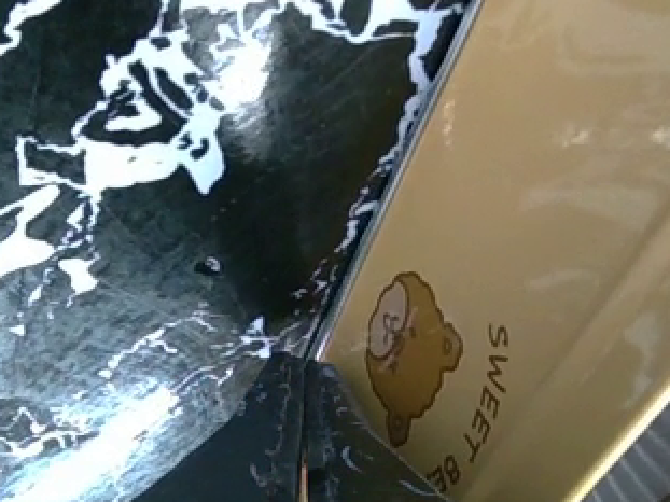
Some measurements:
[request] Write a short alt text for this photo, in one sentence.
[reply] A shiny gold object with a cartoon bear printed on it sits on a black surface with white marbling.
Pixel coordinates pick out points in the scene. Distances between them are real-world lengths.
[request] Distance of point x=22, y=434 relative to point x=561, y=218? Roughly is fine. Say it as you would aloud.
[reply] ten centimetres
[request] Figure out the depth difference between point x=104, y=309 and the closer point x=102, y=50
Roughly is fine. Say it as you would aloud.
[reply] three centimetres
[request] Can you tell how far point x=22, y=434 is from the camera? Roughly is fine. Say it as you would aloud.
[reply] fifteen centimetres
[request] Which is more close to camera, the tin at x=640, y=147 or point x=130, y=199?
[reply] the tin at x=640, y=147
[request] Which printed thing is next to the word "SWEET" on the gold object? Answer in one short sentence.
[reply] A cartoon bear face is next to the word "SWEET".
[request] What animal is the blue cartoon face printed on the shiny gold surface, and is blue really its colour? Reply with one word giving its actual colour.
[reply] Brown
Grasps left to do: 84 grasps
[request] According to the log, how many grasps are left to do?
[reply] 84 grasps
